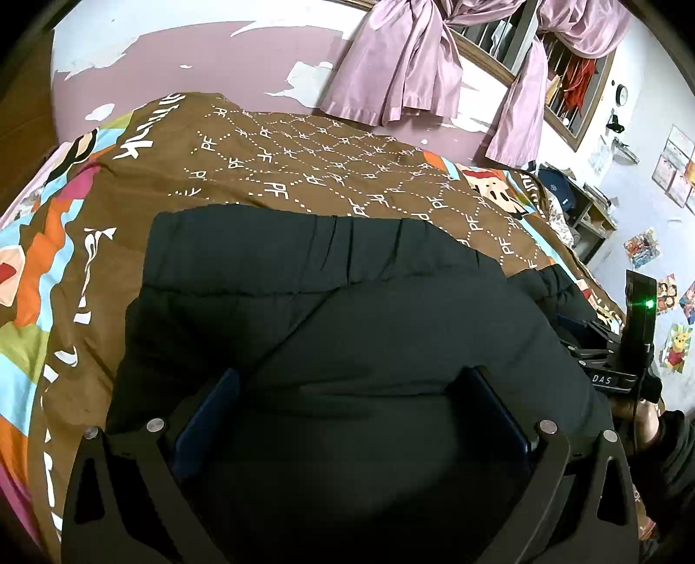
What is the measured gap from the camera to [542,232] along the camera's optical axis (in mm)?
749

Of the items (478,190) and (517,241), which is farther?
(478,190)

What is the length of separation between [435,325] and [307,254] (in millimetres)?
69

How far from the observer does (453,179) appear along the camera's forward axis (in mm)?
483

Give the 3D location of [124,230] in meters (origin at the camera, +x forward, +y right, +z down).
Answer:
(0.200, -0.235, -0.064)

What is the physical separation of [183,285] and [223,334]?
0.099 feet

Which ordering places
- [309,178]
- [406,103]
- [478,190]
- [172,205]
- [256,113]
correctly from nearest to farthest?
[172,205], [309,178], [256,113], [406,103], [478,190]

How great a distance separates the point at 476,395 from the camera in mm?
93

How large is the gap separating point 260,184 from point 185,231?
0.617 feet

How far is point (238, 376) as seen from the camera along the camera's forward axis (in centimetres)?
10.3

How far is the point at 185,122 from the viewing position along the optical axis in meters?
0.35

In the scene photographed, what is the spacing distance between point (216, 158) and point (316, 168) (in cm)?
18.5

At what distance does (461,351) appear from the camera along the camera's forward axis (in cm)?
11.4

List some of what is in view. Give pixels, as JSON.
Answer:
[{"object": "brown PF-print bedspread", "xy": [303, 165]}]

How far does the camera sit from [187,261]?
0.11 m

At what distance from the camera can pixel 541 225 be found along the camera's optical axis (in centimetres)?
77.1

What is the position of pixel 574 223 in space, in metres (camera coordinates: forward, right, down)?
(1.025, 1.220, -0.367)

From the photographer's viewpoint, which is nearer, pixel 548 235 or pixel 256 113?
pixel 256 113
